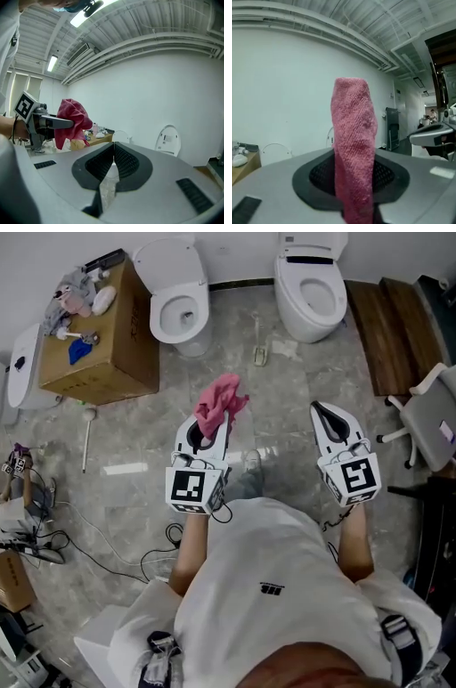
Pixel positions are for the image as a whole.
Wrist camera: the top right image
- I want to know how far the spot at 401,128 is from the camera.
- 272.2 centimeters
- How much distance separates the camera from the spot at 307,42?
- 116.4 centimeters
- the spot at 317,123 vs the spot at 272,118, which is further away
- the spot at 317,123
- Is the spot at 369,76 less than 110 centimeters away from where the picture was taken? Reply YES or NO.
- NO
